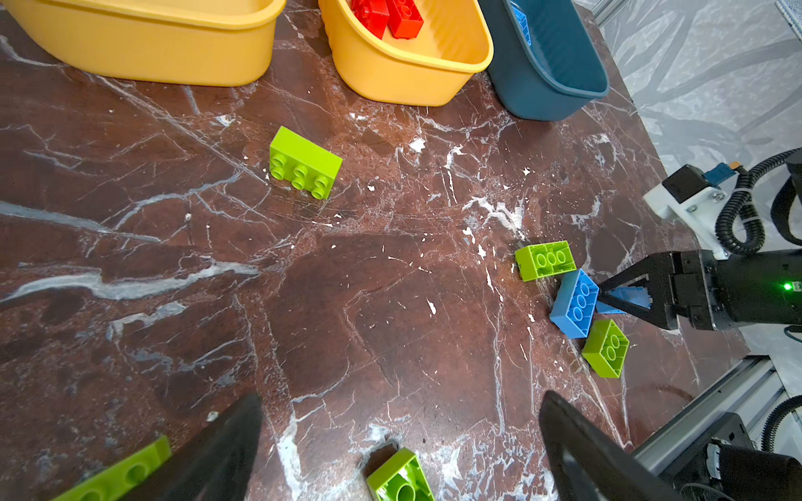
**From the camera's viewpoint, would 'go right of the lime-green brick located at (x=121, y=477)' be a good hint for finding the green brick located at (x=544, y=259)?**
yes

**Cutting a taut straight cable from the camera to each object, which object, the green lego located at (x=302, y=164) or the lime-green brick located at (x=121, y=477), gets the longer cable?**
the green lego

**Should the gripper head right in the camera's view if it wants to get sideways closer to the green lego located at (x=302, y=164)?**
no

**Suppose the lime-green brick located at (x=121, y=477) got nudged directly toward the green lego located at (x=302, y=164). Would it move to the left or right in the image?**
right

